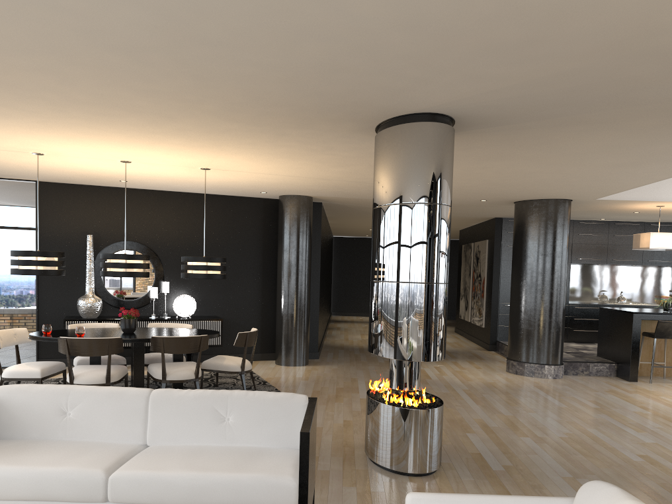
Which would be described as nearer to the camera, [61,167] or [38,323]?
[61,167]

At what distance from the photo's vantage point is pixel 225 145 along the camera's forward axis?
19.0ft

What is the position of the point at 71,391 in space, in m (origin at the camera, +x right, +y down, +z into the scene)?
(-1.61, 0.85, 3.50)

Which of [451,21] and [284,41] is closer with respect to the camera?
[451,21]

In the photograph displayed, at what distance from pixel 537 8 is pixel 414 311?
227 centimetres

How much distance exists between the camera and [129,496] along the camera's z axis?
2834 millimetres

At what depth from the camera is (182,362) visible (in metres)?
6.66

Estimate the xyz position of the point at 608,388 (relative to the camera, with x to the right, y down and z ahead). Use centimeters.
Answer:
(387, 194, 815)

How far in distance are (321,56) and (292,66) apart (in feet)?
0.79

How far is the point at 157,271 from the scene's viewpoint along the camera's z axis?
9180 millimetres

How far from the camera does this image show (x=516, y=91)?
12.6 ft

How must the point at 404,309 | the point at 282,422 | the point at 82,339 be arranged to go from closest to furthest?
the point at 282,422 → the point at 404,309 → the point at 82,339

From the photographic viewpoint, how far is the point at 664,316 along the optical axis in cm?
876

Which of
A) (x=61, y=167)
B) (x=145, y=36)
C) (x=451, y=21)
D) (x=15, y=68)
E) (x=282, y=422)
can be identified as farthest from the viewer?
(x=61, y=167)

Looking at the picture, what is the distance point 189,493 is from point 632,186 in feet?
22.5

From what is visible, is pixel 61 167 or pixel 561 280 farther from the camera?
pixel 561 280

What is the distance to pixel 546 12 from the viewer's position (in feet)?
8.93

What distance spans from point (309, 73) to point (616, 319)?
7.65m

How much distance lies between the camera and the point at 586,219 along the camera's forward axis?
1182 cm

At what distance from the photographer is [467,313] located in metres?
14.0

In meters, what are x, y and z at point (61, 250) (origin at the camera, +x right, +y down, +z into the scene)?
(-4.08, -0.02, 8.71)

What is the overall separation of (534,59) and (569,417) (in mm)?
4480

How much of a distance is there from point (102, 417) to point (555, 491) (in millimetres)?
3166
